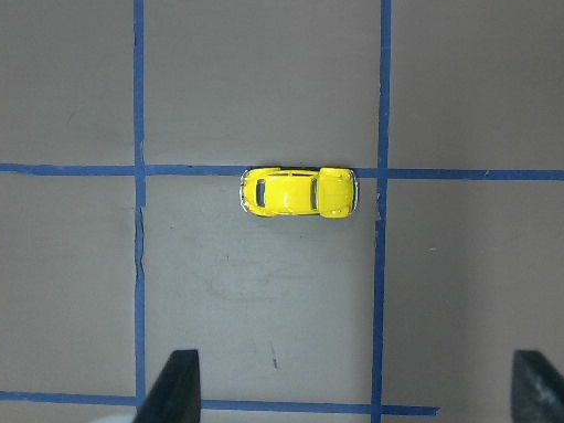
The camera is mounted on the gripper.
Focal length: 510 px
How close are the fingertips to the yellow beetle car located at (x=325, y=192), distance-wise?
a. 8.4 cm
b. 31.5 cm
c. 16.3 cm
b. 31.5 cm
